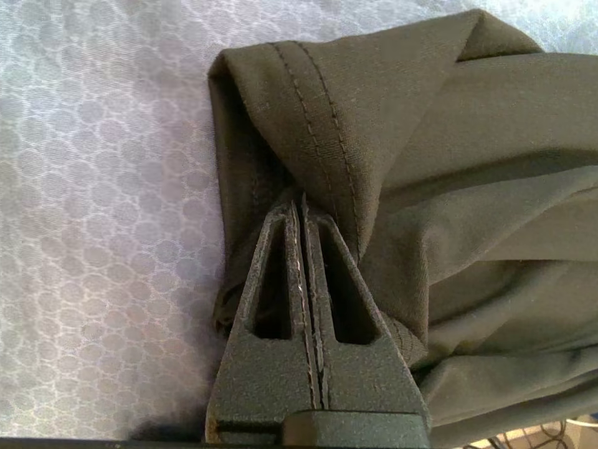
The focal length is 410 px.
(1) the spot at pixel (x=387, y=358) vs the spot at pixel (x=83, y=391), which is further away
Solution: spot at pixel (x=83, y=391)
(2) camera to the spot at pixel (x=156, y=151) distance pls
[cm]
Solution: 11.6
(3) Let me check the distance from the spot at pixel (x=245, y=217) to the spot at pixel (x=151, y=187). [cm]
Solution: 3.0
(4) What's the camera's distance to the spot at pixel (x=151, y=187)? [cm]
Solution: 11.6
